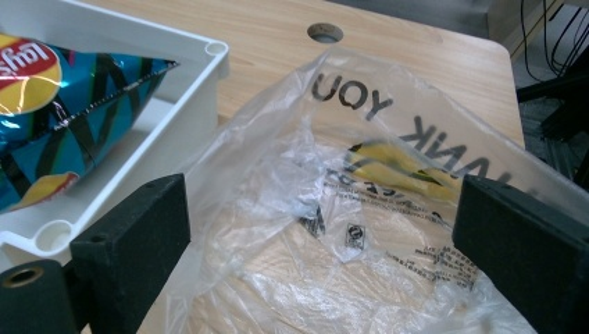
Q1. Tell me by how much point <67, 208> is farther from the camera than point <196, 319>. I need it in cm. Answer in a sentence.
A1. That's about 4.3 centimeters.

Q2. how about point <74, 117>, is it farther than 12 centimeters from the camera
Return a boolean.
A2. True

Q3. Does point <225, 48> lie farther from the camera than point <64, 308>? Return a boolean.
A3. True

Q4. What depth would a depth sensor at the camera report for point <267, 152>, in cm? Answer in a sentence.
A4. Its depth is about 25.0 centimeters.

